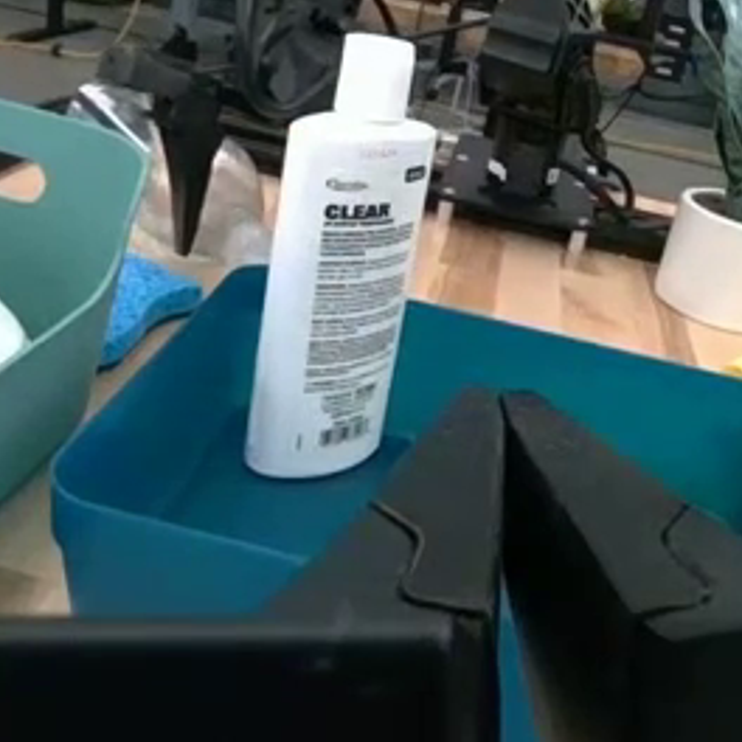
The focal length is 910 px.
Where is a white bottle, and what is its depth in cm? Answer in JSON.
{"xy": [355, 150], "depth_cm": 33.0}
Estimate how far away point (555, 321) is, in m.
0.594
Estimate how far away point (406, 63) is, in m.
0.338
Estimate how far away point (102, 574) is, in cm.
26.0
